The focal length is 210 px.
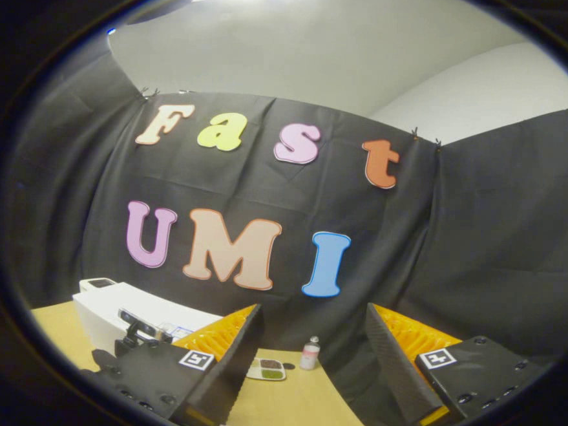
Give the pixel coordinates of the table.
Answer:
[289,403]

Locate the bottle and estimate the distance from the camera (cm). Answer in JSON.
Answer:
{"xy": [309, 353], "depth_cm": 60.2}

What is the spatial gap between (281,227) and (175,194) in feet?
1.588

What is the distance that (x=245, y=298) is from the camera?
0.757 m

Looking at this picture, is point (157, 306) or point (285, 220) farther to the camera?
point (285, 220)

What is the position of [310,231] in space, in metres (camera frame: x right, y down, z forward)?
(0.105, 0.082, 0.816)

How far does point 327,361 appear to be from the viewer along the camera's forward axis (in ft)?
2.443

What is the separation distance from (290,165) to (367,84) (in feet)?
5.808

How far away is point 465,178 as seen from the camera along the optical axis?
0.641 m

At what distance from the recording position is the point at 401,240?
803 mm

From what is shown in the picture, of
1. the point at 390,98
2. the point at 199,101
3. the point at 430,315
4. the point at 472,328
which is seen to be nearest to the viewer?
the point at 472,328

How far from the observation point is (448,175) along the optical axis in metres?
0.749

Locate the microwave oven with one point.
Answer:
(115, 311)

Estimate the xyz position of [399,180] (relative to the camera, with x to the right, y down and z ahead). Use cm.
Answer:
(55.0, -18.7, 87.7)

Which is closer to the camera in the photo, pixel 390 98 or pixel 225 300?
pixel 225 300

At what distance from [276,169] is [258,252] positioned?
0.389 metres

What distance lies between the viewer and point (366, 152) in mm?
879

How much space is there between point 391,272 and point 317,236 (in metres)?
0.409

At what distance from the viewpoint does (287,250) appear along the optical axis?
0.797 meters

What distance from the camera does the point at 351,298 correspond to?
783mm
